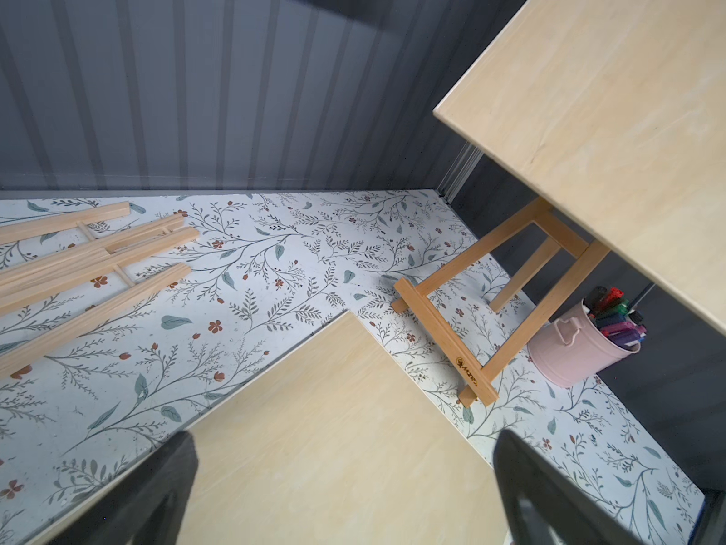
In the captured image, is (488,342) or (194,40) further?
(488,342)

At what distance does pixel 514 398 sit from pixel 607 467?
0.151 m

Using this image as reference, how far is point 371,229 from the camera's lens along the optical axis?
0.602 meters

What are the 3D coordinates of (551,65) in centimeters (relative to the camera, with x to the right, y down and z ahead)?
(16.3, -16.9, 27.8)

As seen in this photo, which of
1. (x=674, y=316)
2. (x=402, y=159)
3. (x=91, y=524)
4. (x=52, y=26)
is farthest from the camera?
(x=402, y=159)

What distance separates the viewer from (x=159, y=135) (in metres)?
0.427

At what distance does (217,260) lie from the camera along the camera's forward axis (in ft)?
1.371

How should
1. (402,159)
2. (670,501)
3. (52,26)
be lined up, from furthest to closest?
(402,159), (670,501), (52,26)

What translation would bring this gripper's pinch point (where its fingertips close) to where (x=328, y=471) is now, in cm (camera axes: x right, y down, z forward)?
(-3.0, 14.0, 21.5)

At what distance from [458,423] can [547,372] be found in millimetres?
212

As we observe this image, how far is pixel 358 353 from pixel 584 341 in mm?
338

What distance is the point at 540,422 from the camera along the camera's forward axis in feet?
1.534

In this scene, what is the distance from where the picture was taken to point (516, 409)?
46.6 cm

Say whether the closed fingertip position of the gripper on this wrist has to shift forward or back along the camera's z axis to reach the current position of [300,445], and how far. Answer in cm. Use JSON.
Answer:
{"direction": "forward", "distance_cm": 21.8}

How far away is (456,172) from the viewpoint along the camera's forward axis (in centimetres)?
81.2

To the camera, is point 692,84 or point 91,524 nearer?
point 91,524

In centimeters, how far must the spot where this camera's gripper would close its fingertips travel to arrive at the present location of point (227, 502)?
24.8

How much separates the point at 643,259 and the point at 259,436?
0.356m

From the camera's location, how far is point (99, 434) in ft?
0.842

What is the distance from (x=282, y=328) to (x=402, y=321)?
19.1 centimetres

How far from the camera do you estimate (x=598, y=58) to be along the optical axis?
0.895 ft

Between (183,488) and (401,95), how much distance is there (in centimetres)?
63.1

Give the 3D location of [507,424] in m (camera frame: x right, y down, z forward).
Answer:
(0.200, 0.199, 0.443)

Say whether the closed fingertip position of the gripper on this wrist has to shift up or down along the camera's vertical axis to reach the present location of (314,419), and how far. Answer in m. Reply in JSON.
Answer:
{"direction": "down", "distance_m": 0.102}

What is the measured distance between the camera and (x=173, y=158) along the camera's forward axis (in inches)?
18.13

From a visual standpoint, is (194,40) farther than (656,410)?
No

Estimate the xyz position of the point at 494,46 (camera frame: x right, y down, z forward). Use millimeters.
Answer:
(119, -194, 289)
